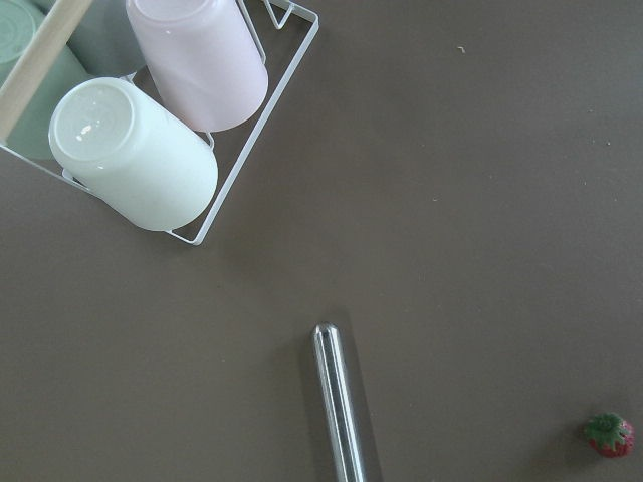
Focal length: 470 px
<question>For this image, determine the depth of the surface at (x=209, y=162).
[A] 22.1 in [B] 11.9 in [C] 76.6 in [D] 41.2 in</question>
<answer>B</answer>
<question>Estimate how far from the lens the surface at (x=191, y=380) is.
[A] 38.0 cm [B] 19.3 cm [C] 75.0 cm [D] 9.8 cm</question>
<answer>A</answer>
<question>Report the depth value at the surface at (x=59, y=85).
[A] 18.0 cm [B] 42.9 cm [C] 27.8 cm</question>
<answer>C</answer>
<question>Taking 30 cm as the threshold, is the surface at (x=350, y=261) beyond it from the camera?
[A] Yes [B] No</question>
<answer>A</answer>
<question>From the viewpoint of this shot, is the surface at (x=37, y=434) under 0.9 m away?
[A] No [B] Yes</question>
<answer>B</answer>
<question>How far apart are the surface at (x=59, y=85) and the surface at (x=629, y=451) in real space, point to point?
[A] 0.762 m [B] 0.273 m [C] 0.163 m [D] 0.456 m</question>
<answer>D</answer>
